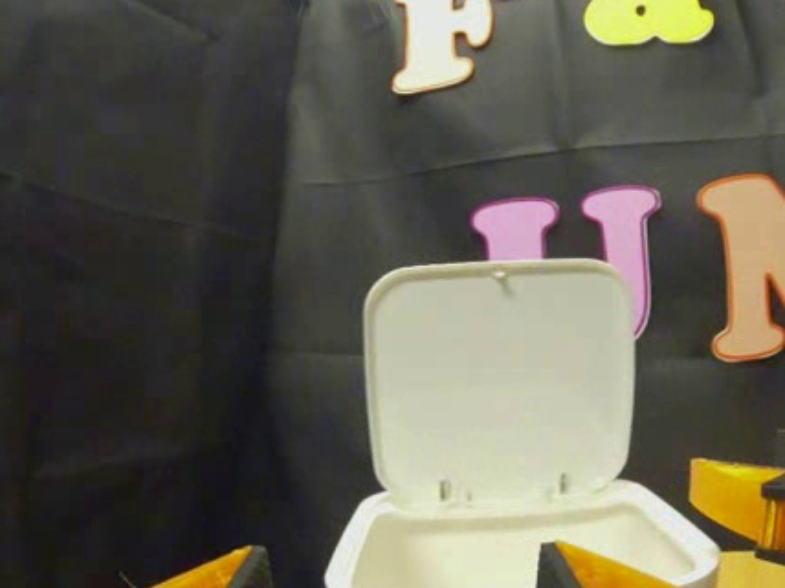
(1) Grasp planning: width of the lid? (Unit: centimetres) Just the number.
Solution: 20
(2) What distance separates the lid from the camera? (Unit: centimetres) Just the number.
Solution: 41
